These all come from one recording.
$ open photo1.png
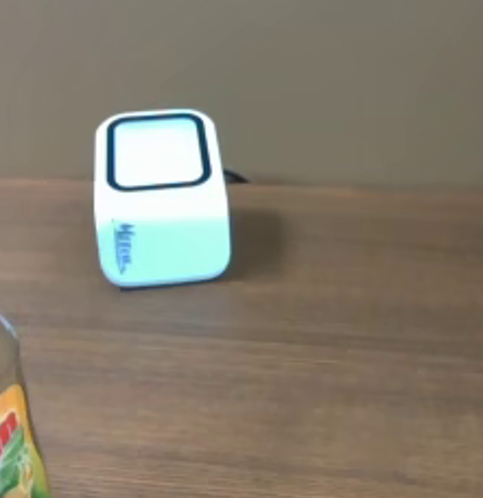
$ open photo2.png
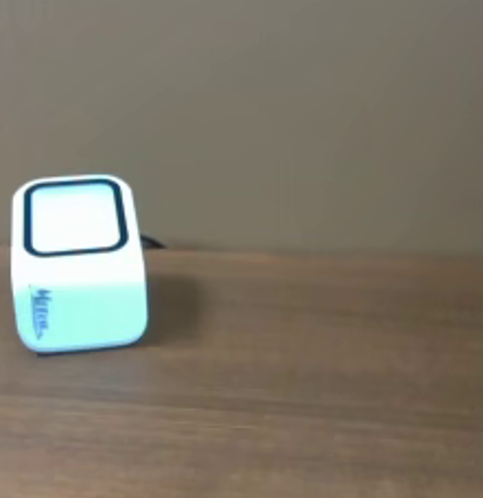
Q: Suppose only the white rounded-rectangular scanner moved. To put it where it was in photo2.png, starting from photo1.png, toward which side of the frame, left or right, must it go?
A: left
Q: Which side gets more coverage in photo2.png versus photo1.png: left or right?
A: right
